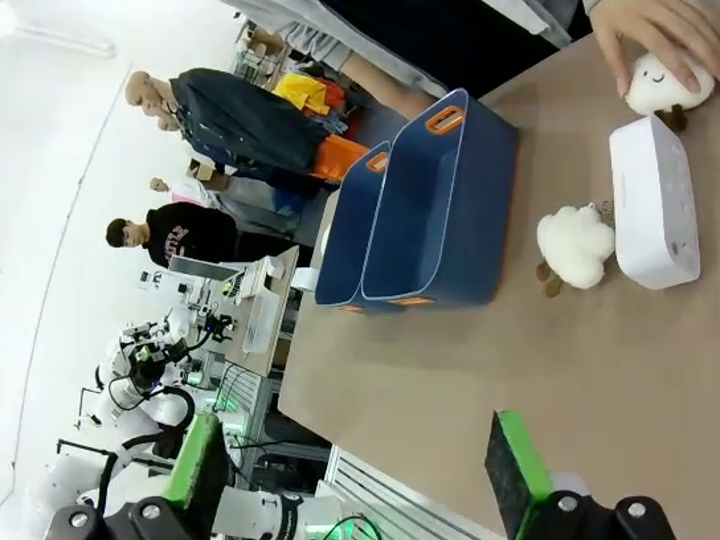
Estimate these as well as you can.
Operator: What's the distance from my viewpoint to point [278, 416]?
A: 0.8 m
B: 1.3 m
C: 2.3 m
D: 3.9 m
Robot: C
Operator: Can you see whether point [31, 258] or point [246, 268] is farther from the camera?
A: point [246, 268]
B: point [31, 258]
Robot: B
Operator: From where the camera stands, is point [682, 313] or point [107, 535] closer?
A: point [682, 313]
B: point [107, 535]
Robot: B
Operator: Can you see whether point [65, 406] or point [451, 520] is farther from the camera?
A: point [451, 520]
B: point [65, 406]
Robot: B
